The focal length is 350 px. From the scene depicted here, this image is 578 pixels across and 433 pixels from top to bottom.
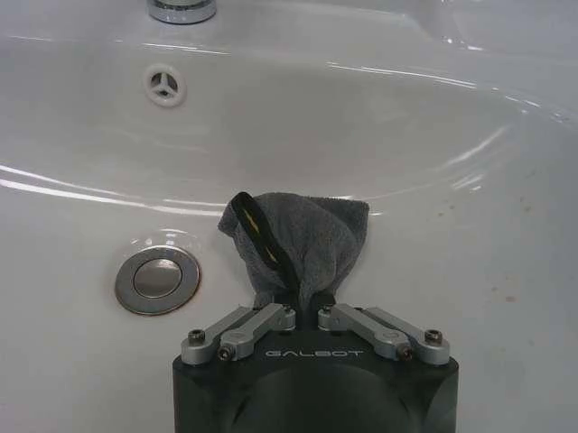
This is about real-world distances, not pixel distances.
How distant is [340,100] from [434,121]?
6.5cm

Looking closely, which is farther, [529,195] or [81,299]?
[81,299]

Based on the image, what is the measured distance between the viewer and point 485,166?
0.23 m

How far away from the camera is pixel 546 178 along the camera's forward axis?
0.20 m

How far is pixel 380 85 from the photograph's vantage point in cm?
23.1

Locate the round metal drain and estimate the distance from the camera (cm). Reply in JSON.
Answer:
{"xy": [156, 280], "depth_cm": 25.7}

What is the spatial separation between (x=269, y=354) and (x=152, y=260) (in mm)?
177

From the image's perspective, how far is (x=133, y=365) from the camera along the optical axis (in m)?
0.22

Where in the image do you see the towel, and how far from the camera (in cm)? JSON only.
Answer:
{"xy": [302, 240], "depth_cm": 19.6}

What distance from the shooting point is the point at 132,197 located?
0.28m

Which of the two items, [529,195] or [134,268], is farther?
[134,268]

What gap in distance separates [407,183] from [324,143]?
67 mm

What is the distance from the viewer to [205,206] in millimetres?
283

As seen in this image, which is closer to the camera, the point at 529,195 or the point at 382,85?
the point at 529,195

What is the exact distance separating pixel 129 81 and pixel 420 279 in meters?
0.24

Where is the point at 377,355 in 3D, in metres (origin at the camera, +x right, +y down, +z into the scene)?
(0.032, 0.047, 0.120)

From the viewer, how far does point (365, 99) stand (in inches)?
9.31

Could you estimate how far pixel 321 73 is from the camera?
0.760 feet

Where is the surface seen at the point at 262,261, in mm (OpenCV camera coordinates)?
(-12, 23, 192)
